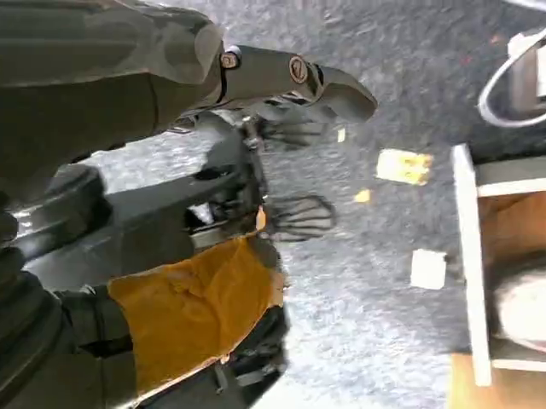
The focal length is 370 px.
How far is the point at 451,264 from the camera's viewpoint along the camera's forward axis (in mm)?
696

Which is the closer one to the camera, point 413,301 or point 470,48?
point 470,48

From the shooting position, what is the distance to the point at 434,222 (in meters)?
0.670

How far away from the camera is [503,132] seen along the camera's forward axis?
0.566 meters

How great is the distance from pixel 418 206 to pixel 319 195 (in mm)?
184

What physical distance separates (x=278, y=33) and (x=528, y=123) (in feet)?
1.363

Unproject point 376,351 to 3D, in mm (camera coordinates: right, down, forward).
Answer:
(245, 349, 856)

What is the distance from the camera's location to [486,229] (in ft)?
2.022

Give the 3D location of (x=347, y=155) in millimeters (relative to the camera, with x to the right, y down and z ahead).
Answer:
(136, -89, 667)

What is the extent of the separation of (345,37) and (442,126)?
0.213 meters

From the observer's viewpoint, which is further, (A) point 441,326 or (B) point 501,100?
(A) point 441,326

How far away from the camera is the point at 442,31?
0.535 meters

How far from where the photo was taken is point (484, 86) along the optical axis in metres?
0.548

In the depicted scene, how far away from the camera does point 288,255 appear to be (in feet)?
2.665

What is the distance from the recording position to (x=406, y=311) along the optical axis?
0.779 meters

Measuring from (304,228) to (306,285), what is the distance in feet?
0.498

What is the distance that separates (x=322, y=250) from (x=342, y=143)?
23.9 centimetres

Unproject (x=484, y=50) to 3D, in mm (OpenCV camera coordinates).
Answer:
(306, -223, 528)

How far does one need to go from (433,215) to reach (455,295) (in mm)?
188

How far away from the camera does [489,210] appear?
60.6 cm
